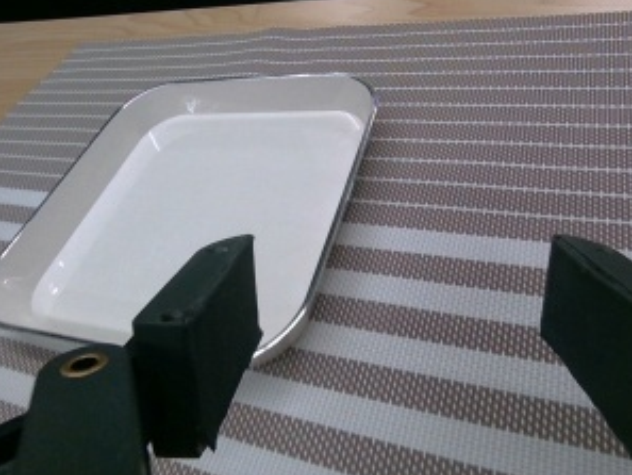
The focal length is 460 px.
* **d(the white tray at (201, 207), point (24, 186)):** 13 cm
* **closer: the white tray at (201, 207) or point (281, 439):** point (281, 439)
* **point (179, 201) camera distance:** 23 cm
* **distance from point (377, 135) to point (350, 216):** 5 cm
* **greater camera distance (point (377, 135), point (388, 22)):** point (388, 22)
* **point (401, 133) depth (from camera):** 22 cm
